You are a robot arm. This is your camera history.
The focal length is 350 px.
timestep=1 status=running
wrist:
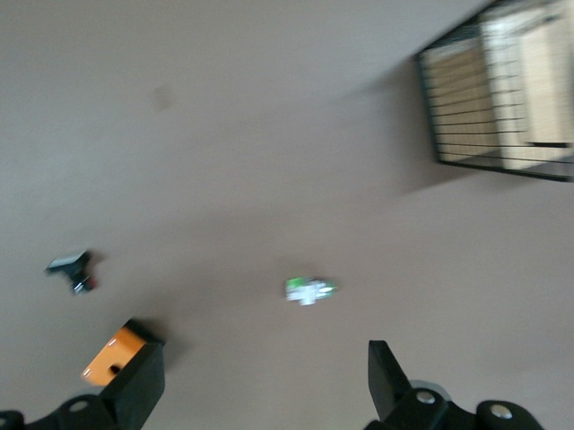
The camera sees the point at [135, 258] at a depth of five hundred thirty millimetres.
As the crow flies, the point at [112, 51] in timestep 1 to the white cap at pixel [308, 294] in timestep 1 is four hundred thirty millimetres.
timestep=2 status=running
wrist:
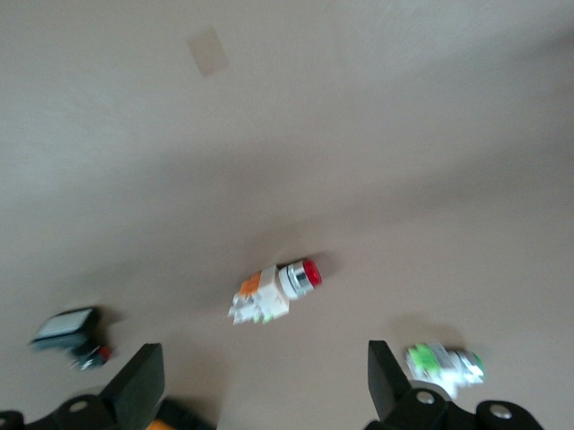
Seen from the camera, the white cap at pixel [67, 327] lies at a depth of three hundred fifteen millimetres.
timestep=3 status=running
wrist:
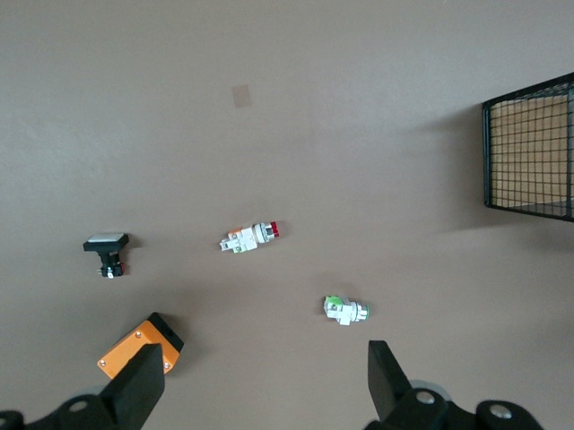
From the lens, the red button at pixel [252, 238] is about four hundred eighty-one millimetres away.
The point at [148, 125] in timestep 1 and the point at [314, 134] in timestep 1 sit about two hundred thirty-three millimetres from each other.
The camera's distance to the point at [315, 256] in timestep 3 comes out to five hundred twenty-four millimetres.
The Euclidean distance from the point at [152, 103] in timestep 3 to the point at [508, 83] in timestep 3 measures five hundred eight millimetres.
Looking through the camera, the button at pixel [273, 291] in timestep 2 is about two hundred eighty-eight millimetres away.
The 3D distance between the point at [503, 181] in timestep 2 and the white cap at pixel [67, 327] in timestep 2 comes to four hundred three millimetres.
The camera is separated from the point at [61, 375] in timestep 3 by five hundred thirty-one millimetres.
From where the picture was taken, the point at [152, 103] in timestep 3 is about four hundred seventy-nine millimetres away.
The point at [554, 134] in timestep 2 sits two hundred seventy-two millimetres from the camera.
